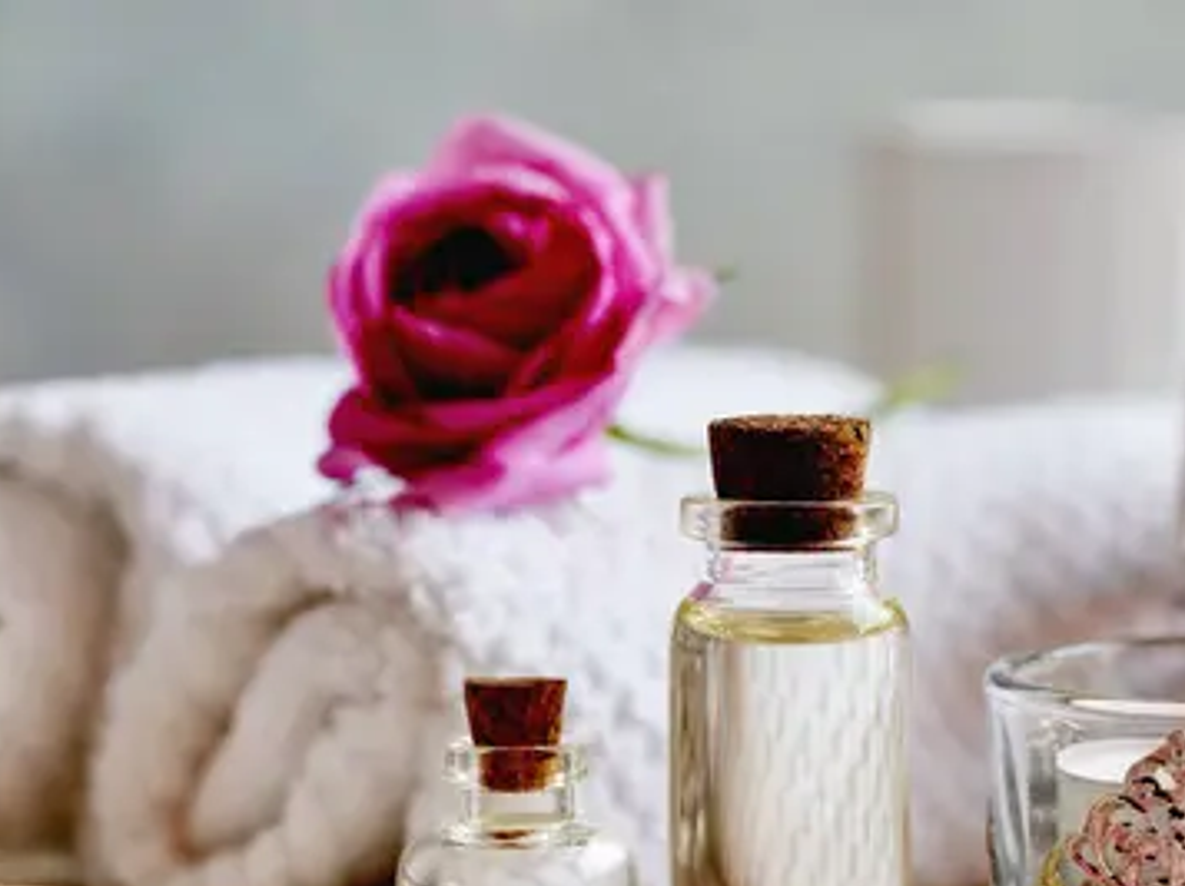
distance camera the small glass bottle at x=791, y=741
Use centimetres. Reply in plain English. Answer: The small glass bottle at x=791, y=741 appears at a camera distance of 49.1cm.
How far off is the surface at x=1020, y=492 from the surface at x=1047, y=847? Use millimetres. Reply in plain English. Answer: The 3D distance between the surface at x=1047, y=847 and the surface at x=1020, y=492 comes to 102mm.
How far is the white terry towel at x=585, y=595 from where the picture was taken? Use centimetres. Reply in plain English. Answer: Seen from the camera, the white terry towel at x=585, y=595 lies at a depth of 53.6cm.
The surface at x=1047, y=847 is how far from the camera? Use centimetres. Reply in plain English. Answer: Seen from the camera, the surface at x=1047, y=847 lies at a depth of 49.0cm.
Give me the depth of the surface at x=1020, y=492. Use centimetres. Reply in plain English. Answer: The range from the camera to the surface at x=1020, y=492 is 58.4cm.
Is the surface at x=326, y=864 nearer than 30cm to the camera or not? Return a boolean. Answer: false
